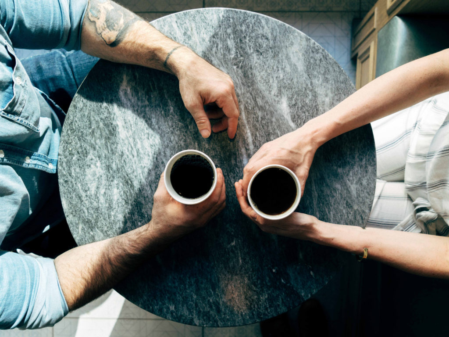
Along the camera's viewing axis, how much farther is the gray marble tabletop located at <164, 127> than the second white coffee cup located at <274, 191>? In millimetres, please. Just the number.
82
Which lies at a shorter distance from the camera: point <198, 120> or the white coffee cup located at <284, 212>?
white coffee cup located at <284, 212>
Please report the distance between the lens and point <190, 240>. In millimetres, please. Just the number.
604
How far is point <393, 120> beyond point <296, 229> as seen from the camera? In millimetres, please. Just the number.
223
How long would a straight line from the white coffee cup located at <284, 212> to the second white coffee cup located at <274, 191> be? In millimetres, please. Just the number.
40
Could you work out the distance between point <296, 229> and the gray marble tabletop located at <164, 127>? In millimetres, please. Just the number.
312
